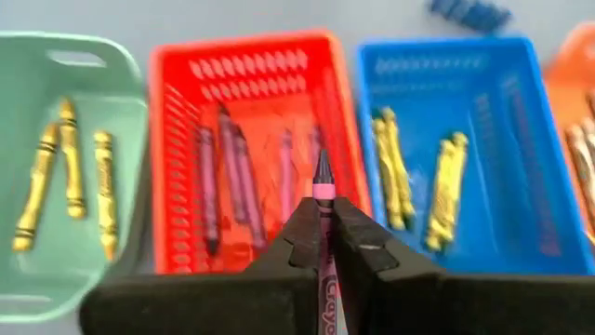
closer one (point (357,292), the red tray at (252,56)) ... Point (357,292).
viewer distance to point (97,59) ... 0.196 meters.
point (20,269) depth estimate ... 0.196 meters.
